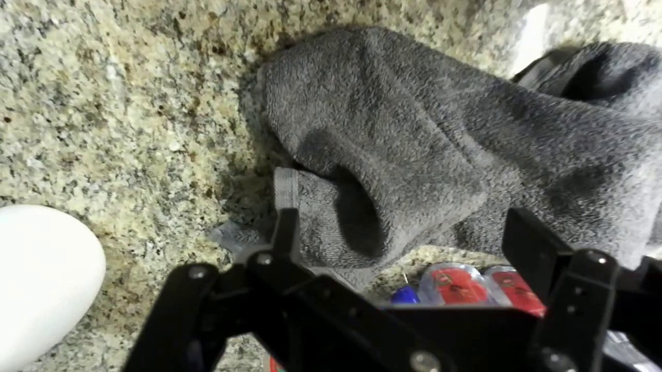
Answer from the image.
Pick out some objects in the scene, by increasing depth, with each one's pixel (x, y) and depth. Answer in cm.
- white oval object: [53, 266]; 30.6 cm
- gray towel: [402, 144]; 32.5 cm
- red plastic package: [448, 283]; 38.0 cm
- blue plastic object: [406, 294]; 39.1 cm

